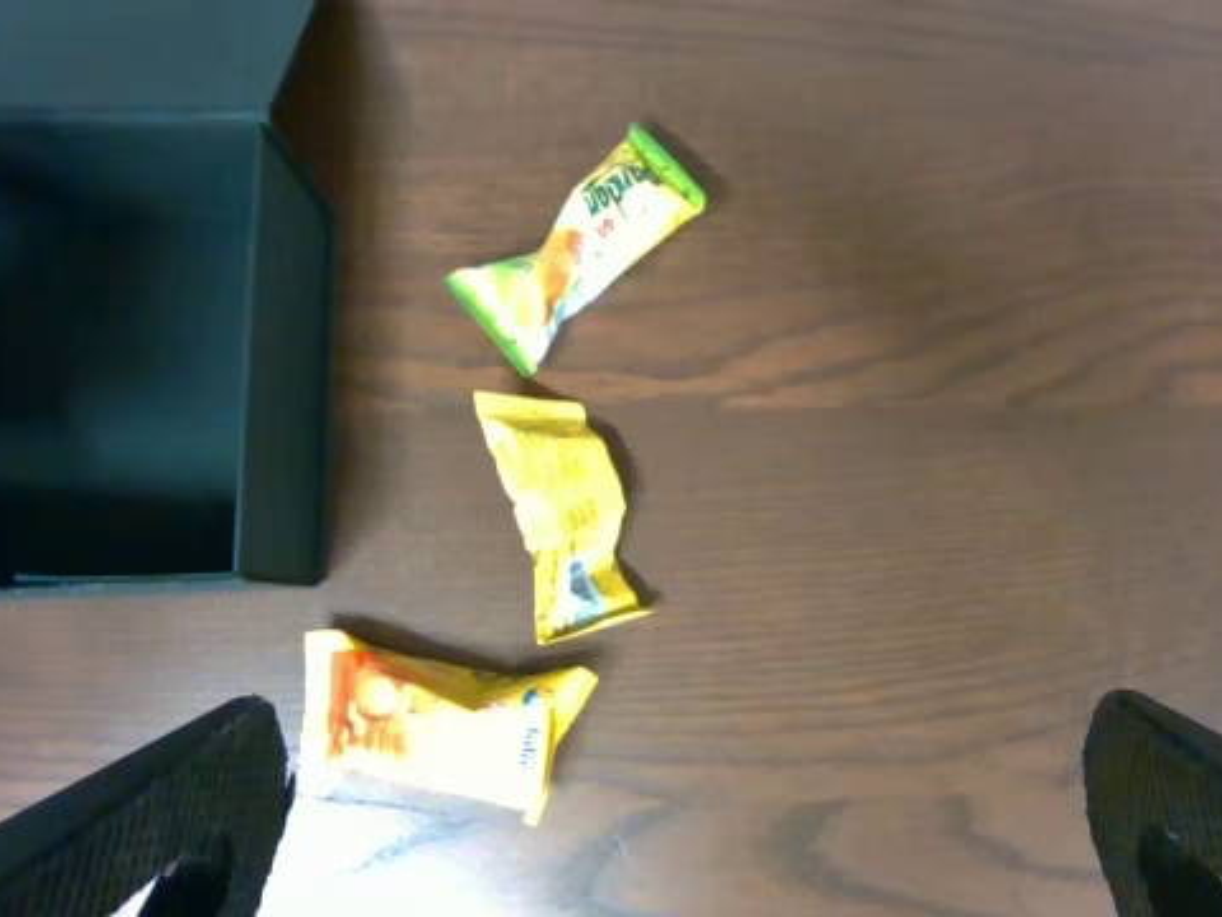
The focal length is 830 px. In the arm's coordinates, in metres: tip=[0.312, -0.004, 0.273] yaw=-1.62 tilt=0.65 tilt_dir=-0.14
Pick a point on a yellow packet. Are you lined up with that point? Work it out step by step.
Yellow packet: pixel (439, 727)
Going straight down, the gripper lands at: (630, 666)
Gap right in the picture ≈ -0.077 m
Gap up in the picture ≈ -0.023 m
Picture right, in the arm's axes = (cos(yaw), sin(yaw)) = (cos(-1.62), sin(-1.62)) = (-0.049, -0.999)
Picture up, in the arm's axes = (-sin(yaw), cos(yaw)) = (0.999, -0.049)
Move = gap right × picture right + gap up × picture up = -0.077 × (-0.049, -0.999) + (-0.023) × (0.999, -0.049) = (-0.019, 0.078) m
Target = tip + move = (0.312, -0.004) + (-0.019, 0.078) = (0.293, 0.074) m
Distance to move = √((-0.019)² + 0.078²) = 0.080 m
Lined up (within 0.02 m)? 0.080 ≥ 0.02, so no
